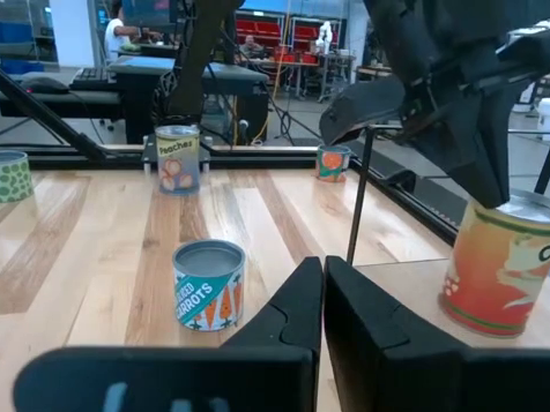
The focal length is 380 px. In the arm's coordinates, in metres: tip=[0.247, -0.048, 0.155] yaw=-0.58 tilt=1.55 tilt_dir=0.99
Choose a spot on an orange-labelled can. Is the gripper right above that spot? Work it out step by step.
Orange-labelled can: at (503, 277)
Going straight down, the gripper lands: below the image
Gap right in the image ≈ 0.150 m
Gap up in the image ≈ 0.140 m
Image right, in the arm's axes = (cos(yaw), sin(yaw)) = (cos(-0.58), sin(-0.58)) = (0.836, -0.548)
Image up, in the arm's axes = (-sin(yaw), cos(yaw)) = (0.548, 0.836)
Move = gap right × image right + gap up × image up = 0.150 × (0.836, -0.548) + 0.140 × (0.548, 0.836) = (0.202, 0.035) m
Target = tip + move = (0.247, -0.048) + (0.202, 0.035) = (0.449, -0.013) m
Length of the move = √(0.202² + 0.035²) = 0.205 m
Lined up (within 0.02 m)? 0.205 ≥ 0.02, so no
